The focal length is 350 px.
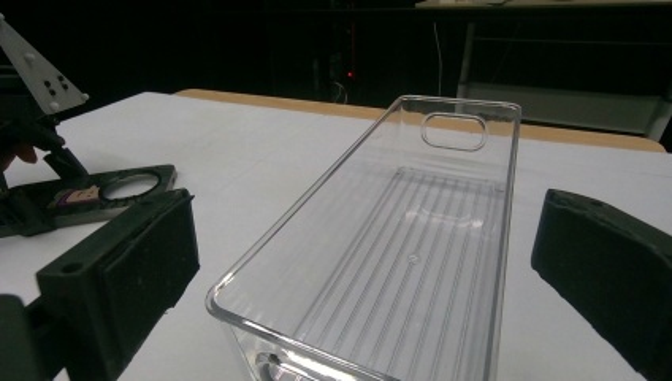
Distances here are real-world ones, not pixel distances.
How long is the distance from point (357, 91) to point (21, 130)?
1991 millimetres

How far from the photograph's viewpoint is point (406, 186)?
320 millimetres

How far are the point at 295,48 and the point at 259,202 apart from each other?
1.417 metres

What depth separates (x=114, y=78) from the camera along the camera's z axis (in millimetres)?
1334

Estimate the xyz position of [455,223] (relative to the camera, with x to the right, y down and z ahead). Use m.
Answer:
(0.095, 0.026, 0.273)

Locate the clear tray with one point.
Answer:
(460,105)

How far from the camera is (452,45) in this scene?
5.189 ft

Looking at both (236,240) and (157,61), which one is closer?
(236,240)

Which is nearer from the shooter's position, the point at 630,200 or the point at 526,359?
the point at 526,359

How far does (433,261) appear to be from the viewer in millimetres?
240

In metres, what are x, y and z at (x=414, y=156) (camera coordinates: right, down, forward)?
(0.077, -0.033, 0.336)

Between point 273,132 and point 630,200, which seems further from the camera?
point 273,132

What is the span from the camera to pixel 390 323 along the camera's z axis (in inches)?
7.83

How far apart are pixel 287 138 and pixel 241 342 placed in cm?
32.8

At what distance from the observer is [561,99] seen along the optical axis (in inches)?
59.03

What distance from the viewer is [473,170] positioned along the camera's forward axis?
1.044 feet

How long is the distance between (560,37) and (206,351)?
1.734 metres

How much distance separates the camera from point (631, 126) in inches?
56.11
